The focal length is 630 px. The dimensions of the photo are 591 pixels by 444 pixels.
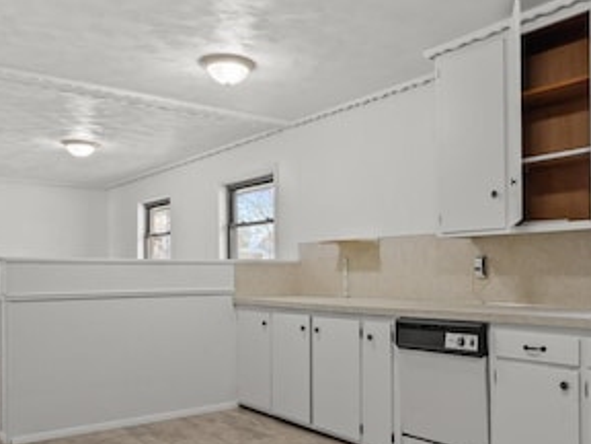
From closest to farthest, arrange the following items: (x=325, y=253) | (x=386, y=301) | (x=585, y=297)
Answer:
1. (x=585, y=297)
2. (x=386, y=301)
3. (x=325, y=253)

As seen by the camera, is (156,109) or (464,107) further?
(156,109)

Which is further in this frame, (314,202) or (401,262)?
(314,202)

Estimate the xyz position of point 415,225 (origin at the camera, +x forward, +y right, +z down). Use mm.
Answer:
(4506, 878, 32)

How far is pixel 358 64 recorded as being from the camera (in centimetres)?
441

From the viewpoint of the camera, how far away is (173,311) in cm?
475

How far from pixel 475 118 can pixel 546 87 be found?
0.43 meters

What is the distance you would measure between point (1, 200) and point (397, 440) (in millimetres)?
7495

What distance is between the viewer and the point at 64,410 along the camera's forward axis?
4241mm

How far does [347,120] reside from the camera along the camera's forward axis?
17.4ft

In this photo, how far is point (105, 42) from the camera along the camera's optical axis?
4.22 meters

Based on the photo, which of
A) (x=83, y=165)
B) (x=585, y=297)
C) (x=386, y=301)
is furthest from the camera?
(x=83, y=165)

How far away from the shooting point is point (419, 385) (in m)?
3.32

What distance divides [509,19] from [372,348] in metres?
1.95

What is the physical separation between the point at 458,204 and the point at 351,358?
3.72 ft

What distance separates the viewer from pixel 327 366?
3.98 m

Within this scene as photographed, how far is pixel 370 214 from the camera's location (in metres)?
4.96

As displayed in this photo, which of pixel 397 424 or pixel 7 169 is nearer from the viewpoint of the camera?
pixel 397 424

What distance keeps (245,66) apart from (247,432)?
2405mm

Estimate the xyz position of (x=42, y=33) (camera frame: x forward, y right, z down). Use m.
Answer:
(4.11, -1.47, -1.08)

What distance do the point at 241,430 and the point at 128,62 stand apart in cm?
260

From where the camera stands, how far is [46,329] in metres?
4.25

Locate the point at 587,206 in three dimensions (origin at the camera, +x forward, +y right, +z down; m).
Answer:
(3.27, 1.58, -0.08)
